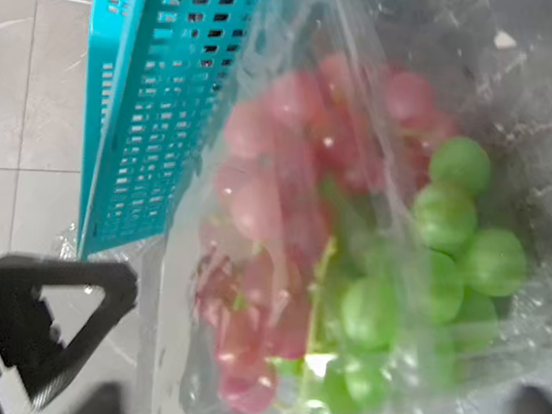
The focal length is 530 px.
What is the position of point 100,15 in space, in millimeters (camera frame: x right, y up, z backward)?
(-172, 179, -522)

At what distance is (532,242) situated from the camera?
0.16 m

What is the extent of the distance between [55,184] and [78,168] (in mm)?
37

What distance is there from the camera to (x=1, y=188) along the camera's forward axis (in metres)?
0.80

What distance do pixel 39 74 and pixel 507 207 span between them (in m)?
0.81

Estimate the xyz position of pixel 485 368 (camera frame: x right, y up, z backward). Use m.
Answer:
(0.070, -0.049, -0.183)

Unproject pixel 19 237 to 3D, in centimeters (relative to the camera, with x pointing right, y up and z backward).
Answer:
(-35.7, -3.1, -80.8)

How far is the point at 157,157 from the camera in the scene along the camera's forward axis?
13.70 inches

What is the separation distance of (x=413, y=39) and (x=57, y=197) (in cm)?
72.0

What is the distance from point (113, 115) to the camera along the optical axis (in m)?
0.28

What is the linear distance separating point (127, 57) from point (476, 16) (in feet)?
0.52

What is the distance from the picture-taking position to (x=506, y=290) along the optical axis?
0.16 meters

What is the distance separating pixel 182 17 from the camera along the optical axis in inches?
9.84

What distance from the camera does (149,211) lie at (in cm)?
40.5

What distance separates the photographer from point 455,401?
197 millimetres

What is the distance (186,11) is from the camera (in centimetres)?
24.8
